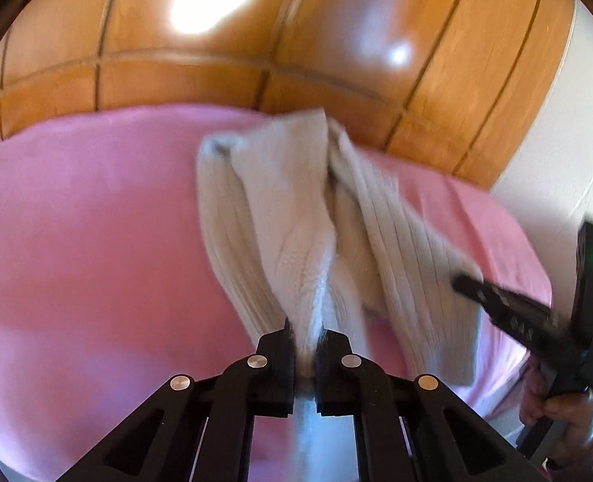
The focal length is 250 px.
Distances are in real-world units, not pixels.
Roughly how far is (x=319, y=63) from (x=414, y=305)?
574mm

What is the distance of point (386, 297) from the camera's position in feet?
0.730

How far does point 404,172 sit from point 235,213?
468 millimetres

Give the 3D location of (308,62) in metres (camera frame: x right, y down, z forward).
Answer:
(0.026, -0.436, 0.484)

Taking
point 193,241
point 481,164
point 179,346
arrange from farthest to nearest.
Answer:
point 481,164, point 193,241, point 179,346

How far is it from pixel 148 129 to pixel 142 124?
3.0 centimetres

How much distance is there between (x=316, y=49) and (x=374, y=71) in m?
0.167

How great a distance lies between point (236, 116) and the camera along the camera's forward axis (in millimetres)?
485

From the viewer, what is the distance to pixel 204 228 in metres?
0.265

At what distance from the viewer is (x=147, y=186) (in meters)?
0.286

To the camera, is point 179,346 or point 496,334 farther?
point 496,334

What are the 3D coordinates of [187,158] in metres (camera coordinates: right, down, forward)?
(-0.173, -0.134, 0.350)

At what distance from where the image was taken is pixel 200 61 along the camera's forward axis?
0.425m

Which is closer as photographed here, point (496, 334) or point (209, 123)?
point (496, 334)

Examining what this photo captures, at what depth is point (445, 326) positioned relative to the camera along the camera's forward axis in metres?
0.198

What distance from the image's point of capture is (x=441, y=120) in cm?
64.4

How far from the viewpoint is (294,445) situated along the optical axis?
0.141m

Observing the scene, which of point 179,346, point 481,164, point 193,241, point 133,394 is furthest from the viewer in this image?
point 481,164

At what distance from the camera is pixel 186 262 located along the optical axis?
232mm

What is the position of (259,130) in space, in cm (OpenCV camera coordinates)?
(-6.7, -20.1, 41.3)

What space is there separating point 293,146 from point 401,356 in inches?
13.33

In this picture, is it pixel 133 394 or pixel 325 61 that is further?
pixel 325 61

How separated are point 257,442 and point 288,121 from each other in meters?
0.505
